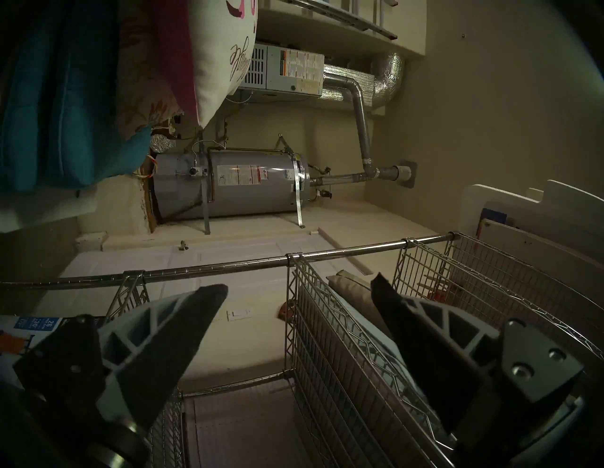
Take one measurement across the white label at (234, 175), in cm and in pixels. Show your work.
Real size ≈ 38.9 cm
Endpoints: (216, 175), (260, 175)
Size in pixels = 260 - 216 = 44 px
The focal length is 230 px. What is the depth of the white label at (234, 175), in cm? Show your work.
Depth = focal length * real size / size in pixels = 230 * 38.9 / 44 = 203.3 cm
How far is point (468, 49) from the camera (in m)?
1.588
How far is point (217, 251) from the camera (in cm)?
168.0
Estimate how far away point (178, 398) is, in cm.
58.8
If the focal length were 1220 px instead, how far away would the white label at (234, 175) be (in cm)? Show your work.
Depth = focal length * real size / size in pixels = 1220 * 38.9 / 44 = 1078.6 cm
